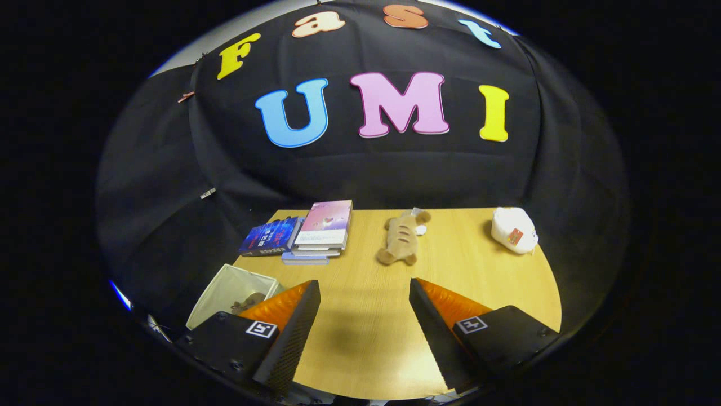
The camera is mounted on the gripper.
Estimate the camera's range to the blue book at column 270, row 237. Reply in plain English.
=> The depth of the blue book at column 270, row 237 is 63.2 centimeters.
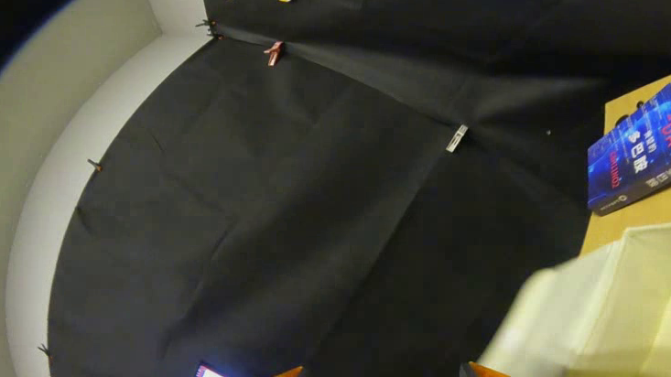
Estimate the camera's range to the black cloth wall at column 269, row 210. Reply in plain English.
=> The depth of the black cloth wall at column 269, row 210 is 84.0 centimeters.
